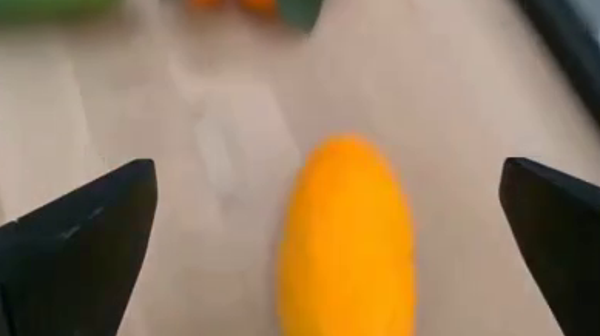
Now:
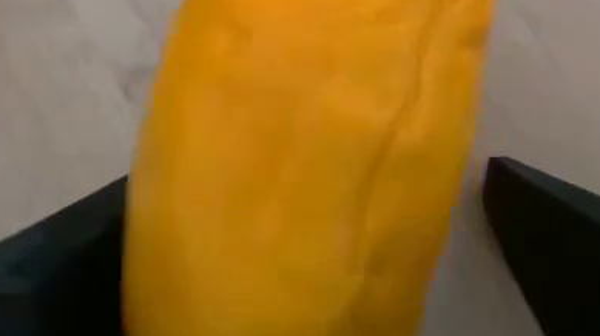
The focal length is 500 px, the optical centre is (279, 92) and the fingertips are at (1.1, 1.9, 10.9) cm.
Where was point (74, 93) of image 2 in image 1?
[195, 207]
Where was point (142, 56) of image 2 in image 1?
[233, 191]
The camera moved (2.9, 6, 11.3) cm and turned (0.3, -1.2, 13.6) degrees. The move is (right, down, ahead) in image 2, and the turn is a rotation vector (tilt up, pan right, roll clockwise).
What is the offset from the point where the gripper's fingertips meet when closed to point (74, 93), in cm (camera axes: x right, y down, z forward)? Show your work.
Same point in image 1: (195, 207)
Lens distortion: small
Without the rotation = (195, 207) rotated by (-0.3, 1.2, -13.6) degrees = (235, 225)
Shift in x = 235 − 74 = 161 px
Pixels from centre = 235 − 279 = -44 px
Depth = (focal length × move right − pixels from centre × move ahead) / shift = (500 × 2.9 − (-44) × 11.3) / 161 = (1450 − (-497.2)) / 161 = 1947.2 / 161 = 12.1 cm
Right of the camera = (x − centre x) × depth / focal length = (74 − 279) × 12.1 / 500 = -5.0 cm
Down from the camera = (y − centre y) × depth / focal length = (93 − 92) × 12.1 / 500 = 0.0 cm
From the fingertips = (right, down, depth) − fingertips = (-5.0, 0.0, 12.1) − (1.1, 1.9, 10.9) = (-6.1, -1.9, 1.2) cm
Would closing now pinch that exact spot? no
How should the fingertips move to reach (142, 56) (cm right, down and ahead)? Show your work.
Same point in image 1: (233, 191)
Lens distortion: small
Without the rotation = (233, 191) rotated by (-0.3, 1.2, -13.6) degrees = (268, 200)
Shift in y = 200 − 56 = 144 px
Pixels from centre = 200 − 92 = 108 px
Depth = (focal length × move down − pixels from centre × move ahead) / shift = (500 × 6 − 108 × 11.3) / 144 = (3000 − 1220.4) / 144 = 1779.6 / 144 = 12.4 cm
Right of the camera = (x − centre x) × depth / focal length = (142 − 279) × 12.4 / 500 = -3.4 cm
Down from the camera = (y − centre y) × depth / focal length = (56 − 92) × 12.4 / 500 = -0.9 cm
From the fingertips = (right, down, depth) − fingertips = (-3.4, -0.9, 12.4) − (1.1, 1.9, 10.9) = (-4.5, -2.8, 1.5) cm
Would closing now pinch that exact spot? no
